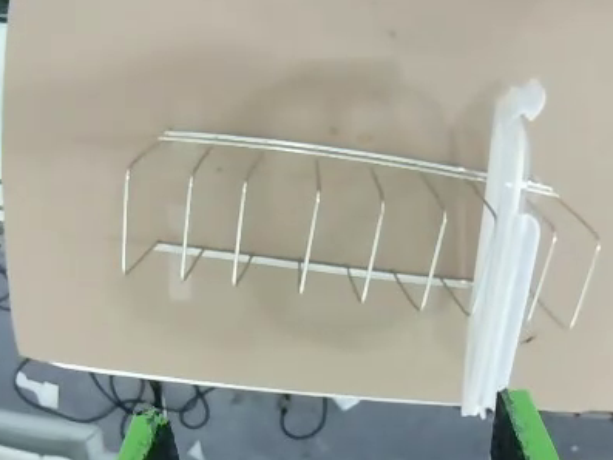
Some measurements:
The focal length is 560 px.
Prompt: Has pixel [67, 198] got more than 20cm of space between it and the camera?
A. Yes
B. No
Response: A

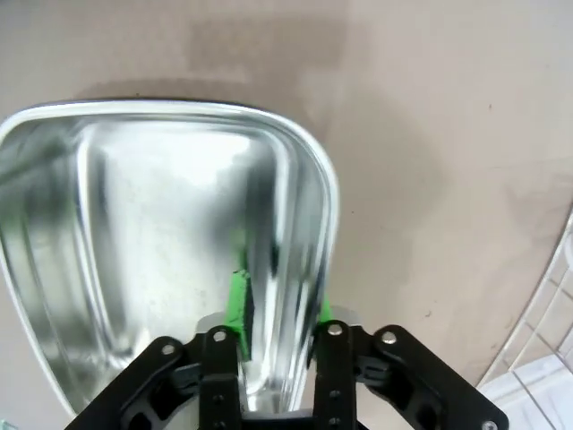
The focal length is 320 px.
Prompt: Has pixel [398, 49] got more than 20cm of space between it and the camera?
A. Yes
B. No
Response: B

